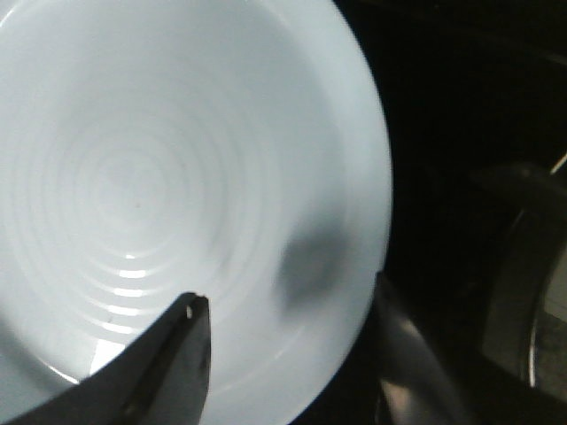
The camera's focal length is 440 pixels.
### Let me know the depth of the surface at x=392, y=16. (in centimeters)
14 cm

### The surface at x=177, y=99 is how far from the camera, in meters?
0.15 m

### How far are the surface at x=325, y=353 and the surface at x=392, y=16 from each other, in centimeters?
11 cm

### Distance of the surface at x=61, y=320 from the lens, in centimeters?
16 cm

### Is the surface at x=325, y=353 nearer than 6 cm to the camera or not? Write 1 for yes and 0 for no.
0

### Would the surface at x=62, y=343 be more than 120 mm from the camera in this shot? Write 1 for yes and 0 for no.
1

